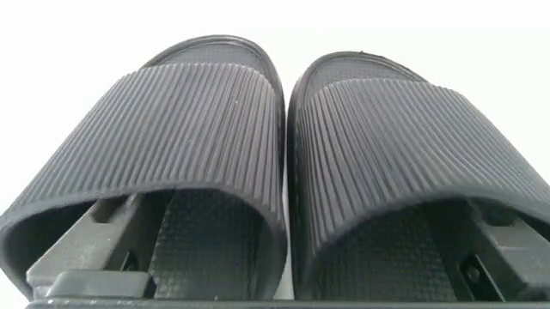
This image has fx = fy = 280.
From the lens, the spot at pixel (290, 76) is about 20.5 centimetres away.
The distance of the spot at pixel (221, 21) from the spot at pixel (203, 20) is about 1.5 centimetres.
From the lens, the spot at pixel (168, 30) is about 22.7 centimetres away.
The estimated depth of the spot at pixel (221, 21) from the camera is 22.9 centimetres.
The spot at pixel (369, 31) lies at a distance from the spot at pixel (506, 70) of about 10.5 centimetres.
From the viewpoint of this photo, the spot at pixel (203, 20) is 23.0 centimetres away.
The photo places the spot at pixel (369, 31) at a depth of 22.4 centimetres.
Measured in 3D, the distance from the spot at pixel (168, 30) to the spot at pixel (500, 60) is 25.9 centimetres.
